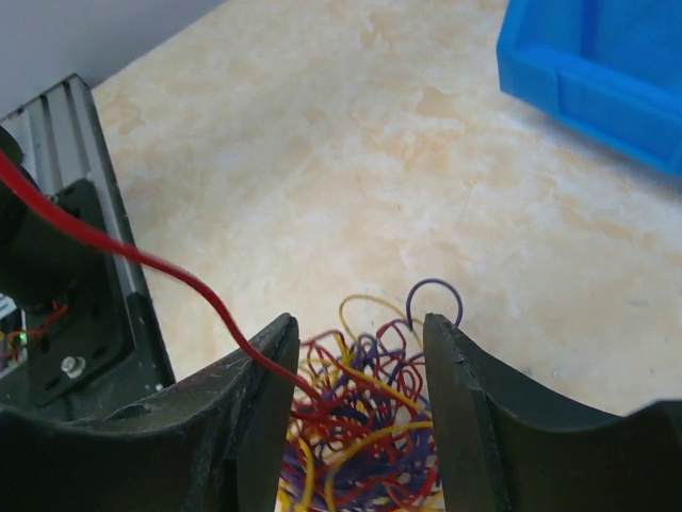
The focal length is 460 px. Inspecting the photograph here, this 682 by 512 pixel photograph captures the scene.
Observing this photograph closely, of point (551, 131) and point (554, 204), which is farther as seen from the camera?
point (551, 131)

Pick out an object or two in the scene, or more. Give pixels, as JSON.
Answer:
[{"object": "red cable", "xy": [127, 251]}]

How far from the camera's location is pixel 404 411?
21.3cm

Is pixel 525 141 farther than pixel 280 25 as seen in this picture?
No

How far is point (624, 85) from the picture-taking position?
207 millimetres

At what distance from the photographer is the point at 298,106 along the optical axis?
380 mm

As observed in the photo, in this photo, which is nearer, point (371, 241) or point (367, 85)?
point (371, 241)

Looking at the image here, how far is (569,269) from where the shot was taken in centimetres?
22.9

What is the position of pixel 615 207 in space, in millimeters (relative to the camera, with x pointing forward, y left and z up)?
(237, -148, 26)

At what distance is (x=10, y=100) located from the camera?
550mm

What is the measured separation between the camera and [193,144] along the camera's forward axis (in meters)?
0.41

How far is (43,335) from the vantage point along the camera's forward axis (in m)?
0.33

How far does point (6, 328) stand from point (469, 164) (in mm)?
357

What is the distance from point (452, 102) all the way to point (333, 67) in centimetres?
12.2

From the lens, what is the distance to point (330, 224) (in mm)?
304

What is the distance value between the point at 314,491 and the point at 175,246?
0.22 metres

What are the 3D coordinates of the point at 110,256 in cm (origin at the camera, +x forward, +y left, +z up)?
(35.8, 17.2, 0.0)

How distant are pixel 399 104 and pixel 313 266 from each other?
0.464ft
